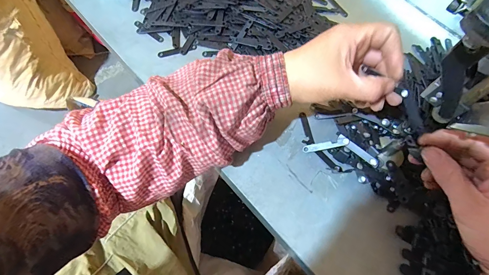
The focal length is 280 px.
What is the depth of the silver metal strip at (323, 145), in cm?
32.3
